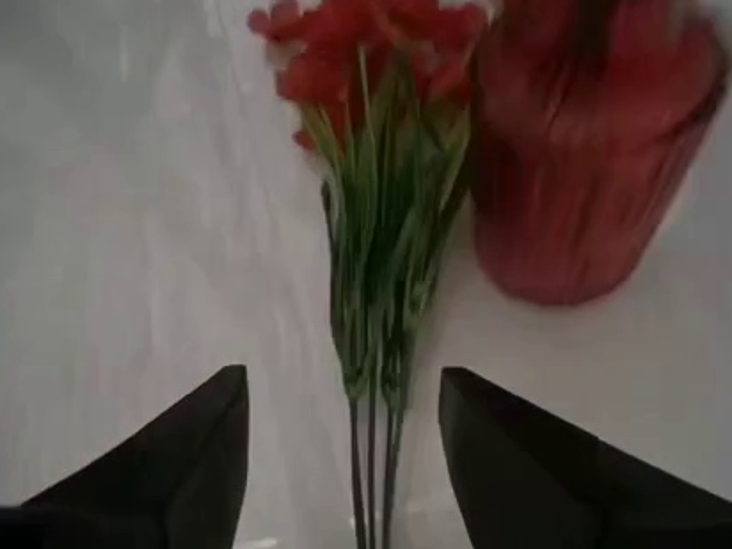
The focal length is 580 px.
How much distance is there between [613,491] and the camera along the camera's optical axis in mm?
64

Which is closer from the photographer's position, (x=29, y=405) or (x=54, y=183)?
(x=29, y=405)

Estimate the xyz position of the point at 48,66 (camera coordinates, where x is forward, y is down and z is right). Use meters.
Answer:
(0.338, -0.129, -0.196)

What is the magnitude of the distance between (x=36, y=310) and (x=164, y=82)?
5.54 inches

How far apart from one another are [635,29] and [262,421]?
0.546 feet

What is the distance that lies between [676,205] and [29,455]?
0.271m

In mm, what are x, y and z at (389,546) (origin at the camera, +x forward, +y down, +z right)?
(188, 89, 8)

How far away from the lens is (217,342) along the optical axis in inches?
9.15

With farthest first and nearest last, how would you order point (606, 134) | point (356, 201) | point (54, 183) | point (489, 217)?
point (54, 183) → point (356, 201) → point (489, 217) → point (606, 134)

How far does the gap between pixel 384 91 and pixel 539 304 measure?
9.8 cm

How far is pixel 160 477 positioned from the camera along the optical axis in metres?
0.061

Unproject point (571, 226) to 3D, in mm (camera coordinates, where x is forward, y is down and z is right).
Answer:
(165, -13, 55)

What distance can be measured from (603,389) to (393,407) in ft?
0.226

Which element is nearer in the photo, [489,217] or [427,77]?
[489,217]

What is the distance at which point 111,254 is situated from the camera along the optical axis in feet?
0.863

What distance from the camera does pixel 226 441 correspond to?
3.14 inches

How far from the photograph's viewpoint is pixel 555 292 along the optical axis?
203mm

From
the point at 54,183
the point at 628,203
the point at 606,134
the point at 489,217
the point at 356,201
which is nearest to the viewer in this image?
the point at 606,134

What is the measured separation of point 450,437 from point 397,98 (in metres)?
0.161

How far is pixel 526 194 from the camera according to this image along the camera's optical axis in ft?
0.526

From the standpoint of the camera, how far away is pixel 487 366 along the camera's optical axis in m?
0.210

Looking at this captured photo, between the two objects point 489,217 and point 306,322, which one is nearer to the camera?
point 489,217

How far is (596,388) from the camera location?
20.1 cm
